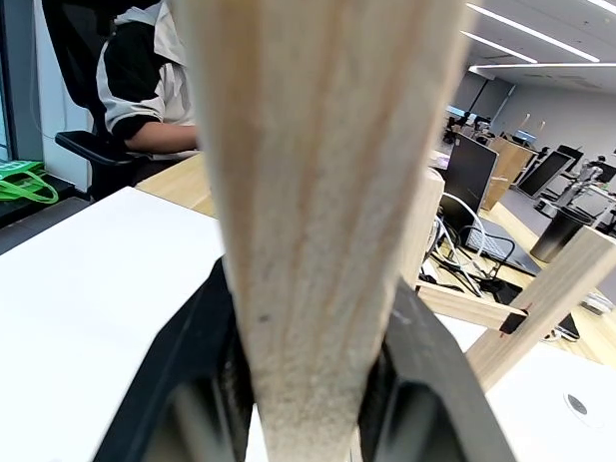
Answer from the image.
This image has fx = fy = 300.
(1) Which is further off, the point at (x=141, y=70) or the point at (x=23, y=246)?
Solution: point at (x=141, y=70)
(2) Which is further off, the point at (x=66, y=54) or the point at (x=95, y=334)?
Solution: point at (x=66, y=54)
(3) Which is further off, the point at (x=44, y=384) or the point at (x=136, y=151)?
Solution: point at (x=136, y=151)
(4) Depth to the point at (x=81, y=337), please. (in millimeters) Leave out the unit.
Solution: 269
